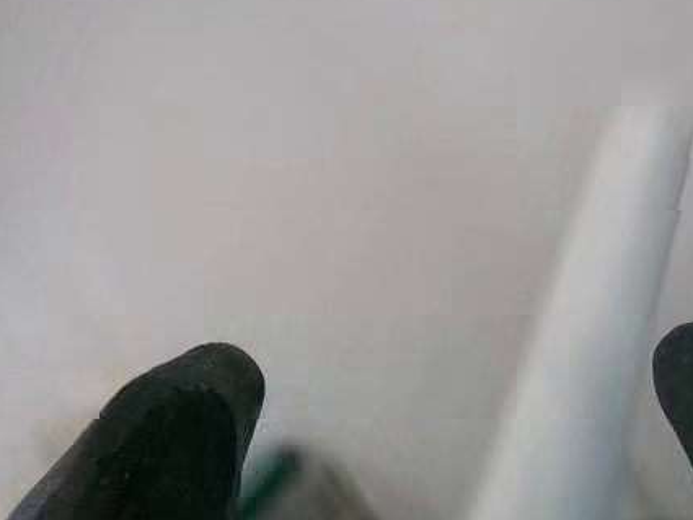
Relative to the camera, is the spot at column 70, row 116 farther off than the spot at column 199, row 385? Yes.
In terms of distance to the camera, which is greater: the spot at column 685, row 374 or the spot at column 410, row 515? The spot at column 410, row 515.
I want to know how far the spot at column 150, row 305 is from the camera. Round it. 89 centimeters.
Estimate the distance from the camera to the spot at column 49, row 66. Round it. 91 centimeters.
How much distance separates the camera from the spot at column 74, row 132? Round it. 91 centimeters.
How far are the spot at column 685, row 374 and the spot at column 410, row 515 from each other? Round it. 80 centimeters.
